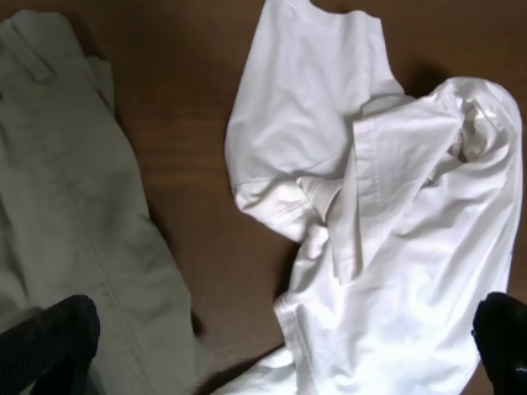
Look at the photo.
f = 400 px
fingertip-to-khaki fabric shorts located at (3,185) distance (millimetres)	218
